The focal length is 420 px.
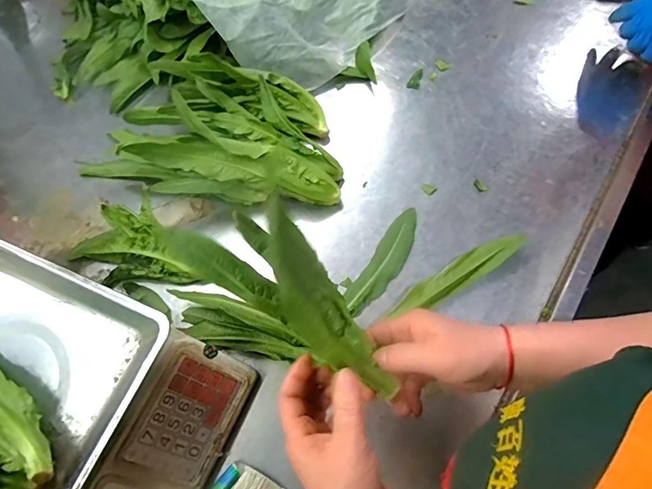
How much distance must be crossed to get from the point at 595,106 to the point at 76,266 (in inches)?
28.80

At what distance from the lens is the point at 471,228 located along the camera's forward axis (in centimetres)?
53.0

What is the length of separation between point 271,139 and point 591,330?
1.290 ft

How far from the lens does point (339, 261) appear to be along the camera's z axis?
0.520 metres

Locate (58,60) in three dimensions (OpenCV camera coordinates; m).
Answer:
(-0.422, -0.291, 0.667)

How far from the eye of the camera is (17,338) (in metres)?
0.403

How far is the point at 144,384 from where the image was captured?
0.390 meters

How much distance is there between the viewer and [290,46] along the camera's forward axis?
59.2cm

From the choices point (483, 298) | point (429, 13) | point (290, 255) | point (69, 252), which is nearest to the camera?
point (290, 255)

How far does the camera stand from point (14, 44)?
0.725 metres

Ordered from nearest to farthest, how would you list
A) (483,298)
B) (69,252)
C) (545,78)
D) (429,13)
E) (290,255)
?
(290,255)
(483,298)
(69,252)
(545,78)
(429,13)

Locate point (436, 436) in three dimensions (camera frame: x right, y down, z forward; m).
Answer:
(0.116, 0.202, 0.445)

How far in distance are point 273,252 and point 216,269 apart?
7.2 centimetres

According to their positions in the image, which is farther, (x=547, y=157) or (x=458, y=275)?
(x=547, y=157)

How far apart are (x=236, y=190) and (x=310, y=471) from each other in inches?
13.39

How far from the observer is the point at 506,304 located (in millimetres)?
485

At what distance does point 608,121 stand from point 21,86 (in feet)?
2.930

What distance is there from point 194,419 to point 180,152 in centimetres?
30.6

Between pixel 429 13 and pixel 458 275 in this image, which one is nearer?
pixel 458 275

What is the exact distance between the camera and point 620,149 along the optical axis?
56.2 cm

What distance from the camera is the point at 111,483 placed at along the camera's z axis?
1.221 ft

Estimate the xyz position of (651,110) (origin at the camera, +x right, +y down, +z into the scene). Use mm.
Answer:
(444, -183, 577)

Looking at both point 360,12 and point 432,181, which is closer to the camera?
point 432,181
